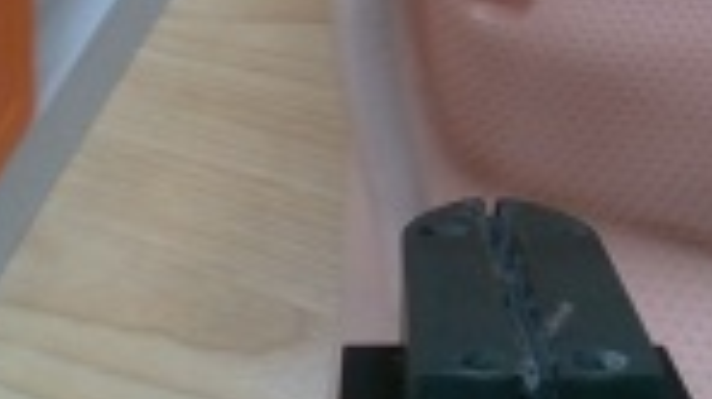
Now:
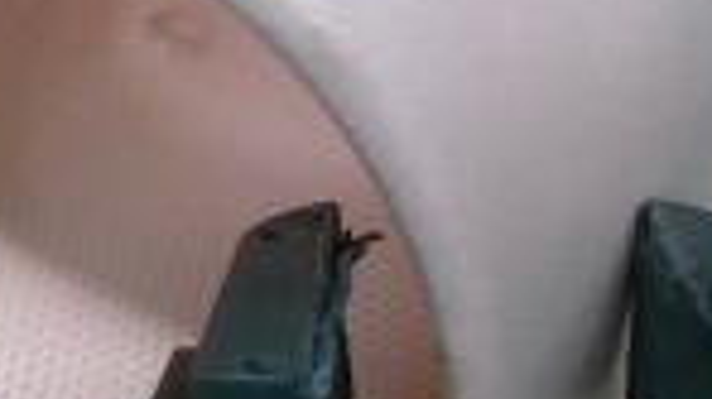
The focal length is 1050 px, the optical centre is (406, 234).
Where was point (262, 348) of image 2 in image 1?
on the gripper
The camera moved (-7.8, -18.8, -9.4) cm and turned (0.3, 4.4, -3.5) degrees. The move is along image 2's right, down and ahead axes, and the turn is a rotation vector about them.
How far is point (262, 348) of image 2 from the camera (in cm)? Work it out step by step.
Match in image 1: it moves with the camera, so can't triangulate
Depth by eye ≈ 7.7 cm
